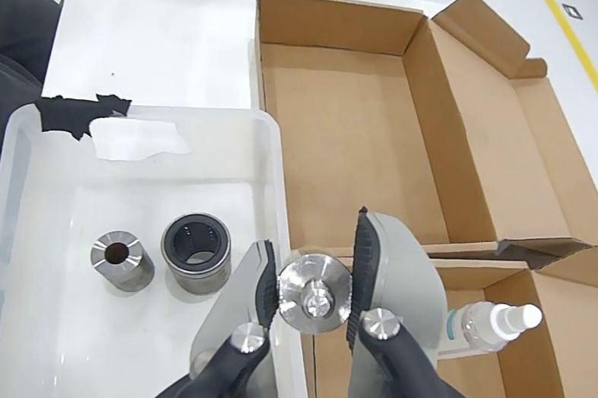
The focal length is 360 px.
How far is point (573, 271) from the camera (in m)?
0.35
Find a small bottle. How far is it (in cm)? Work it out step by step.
Pixel: (480, 328)
Edge pixels: (485, 301), (492, 352)
Span in the image = sqrt((492 - 485)^2 + (352 - 301)^2) = 51 px
Actual span ≈ 3.9 cm
Distance = focal length * actual span / span in the image = 360 * 3.9 / 51 = 27.5 cm
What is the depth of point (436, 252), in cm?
32.4
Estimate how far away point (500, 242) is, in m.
0.34
